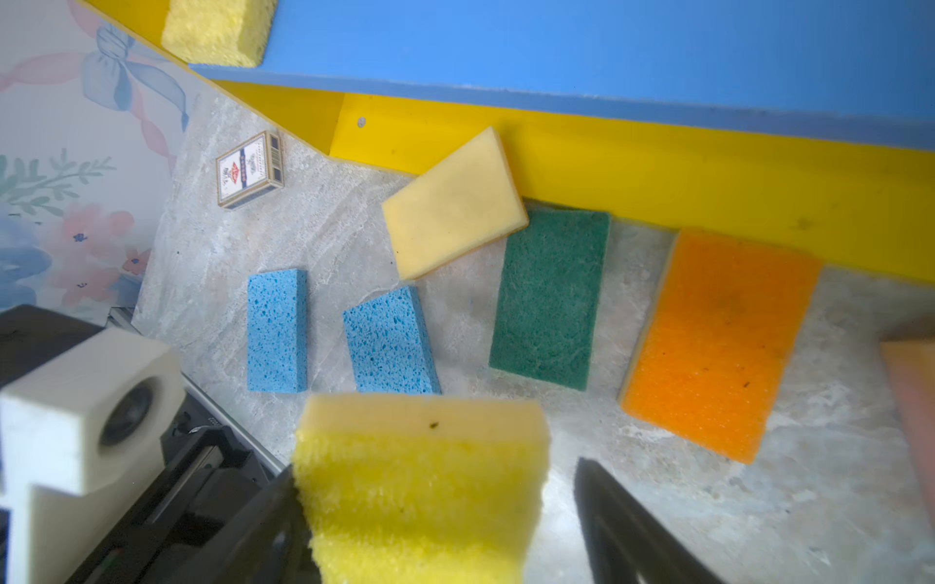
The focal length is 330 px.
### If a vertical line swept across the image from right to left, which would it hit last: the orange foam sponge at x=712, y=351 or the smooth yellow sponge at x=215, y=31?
the smooth yellow sponge

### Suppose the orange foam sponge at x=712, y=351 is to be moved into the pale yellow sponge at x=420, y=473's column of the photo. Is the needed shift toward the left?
yes

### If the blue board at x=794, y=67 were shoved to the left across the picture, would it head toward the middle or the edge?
the middle

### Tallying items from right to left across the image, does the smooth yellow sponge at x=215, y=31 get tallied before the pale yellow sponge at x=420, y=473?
no

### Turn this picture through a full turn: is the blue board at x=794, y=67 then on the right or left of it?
right

